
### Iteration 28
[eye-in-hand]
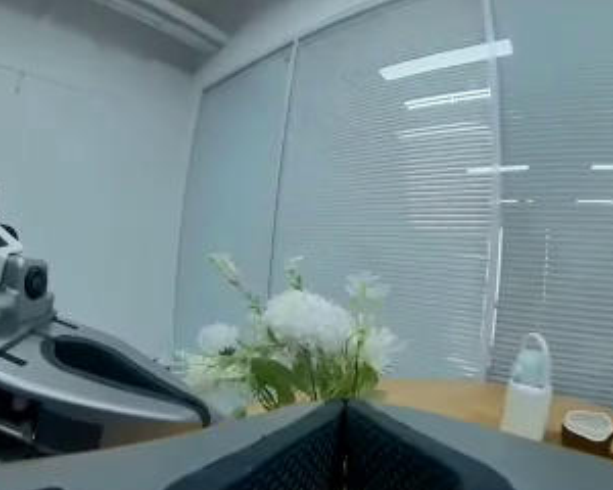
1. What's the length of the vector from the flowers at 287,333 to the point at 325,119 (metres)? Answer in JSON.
{"value_m": 1.40}

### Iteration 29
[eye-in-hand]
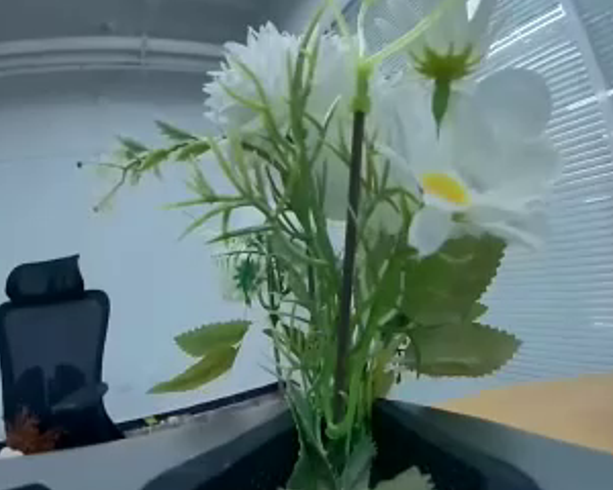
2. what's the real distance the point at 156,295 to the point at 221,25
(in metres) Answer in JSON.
{"value_m": 2.37}
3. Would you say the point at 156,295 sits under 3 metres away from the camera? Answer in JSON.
{"value": true}
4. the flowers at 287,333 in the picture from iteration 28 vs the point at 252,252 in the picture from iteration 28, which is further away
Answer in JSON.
{"value": "point at 252,252 in the picture from iteration 28"}
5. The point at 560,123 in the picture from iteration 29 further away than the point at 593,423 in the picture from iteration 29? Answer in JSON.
{"value": true}
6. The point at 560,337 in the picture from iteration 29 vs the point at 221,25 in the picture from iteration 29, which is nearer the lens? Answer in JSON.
{"value": "point at 560,337 in the picture from iteration 29"}
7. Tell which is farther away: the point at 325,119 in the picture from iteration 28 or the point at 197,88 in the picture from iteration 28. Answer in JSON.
{"value": "point at 197,88 in the picture from iteration 28"}
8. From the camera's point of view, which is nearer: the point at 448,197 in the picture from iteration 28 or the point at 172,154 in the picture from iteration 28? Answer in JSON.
{"value": "point at 448,197 in the picture from iteration 28"}
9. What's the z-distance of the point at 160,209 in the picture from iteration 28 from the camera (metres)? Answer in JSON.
{"value_m": 2.31}
